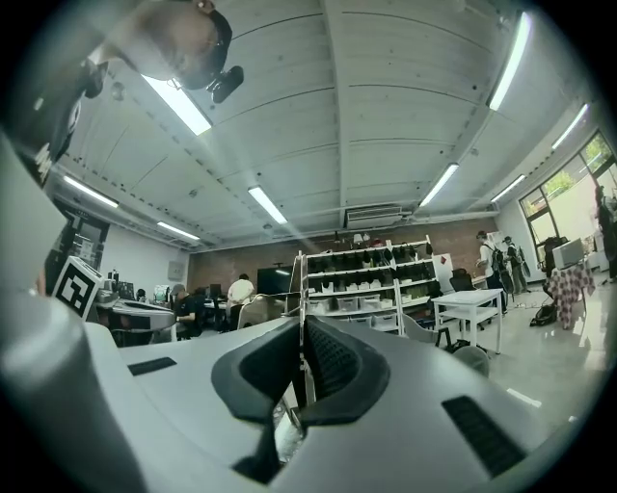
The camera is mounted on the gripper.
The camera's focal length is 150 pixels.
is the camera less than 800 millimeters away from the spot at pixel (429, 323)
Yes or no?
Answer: No.
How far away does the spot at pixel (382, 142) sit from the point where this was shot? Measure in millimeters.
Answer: Around 1582 millimeters.
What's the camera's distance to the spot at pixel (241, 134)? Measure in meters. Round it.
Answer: Around 1.39 meters.
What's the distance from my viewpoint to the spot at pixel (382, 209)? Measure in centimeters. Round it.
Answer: Around 295 centimeters.
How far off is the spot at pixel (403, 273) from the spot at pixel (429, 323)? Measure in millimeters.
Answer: Around 1179 millimeters.
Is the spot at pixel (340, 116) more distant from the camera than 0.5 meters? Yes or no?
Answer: Yes.
